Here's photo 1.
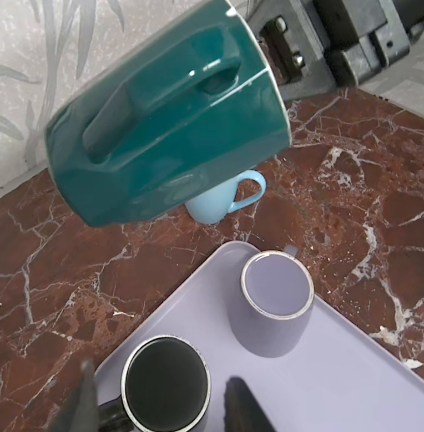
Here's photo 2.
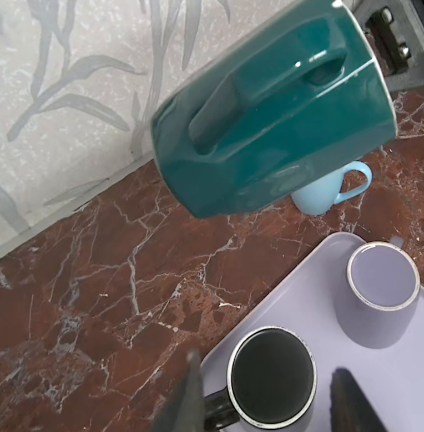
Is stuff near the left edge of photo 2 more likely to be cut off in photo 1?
yes
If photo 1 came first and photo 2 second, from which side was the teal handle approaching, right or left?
left
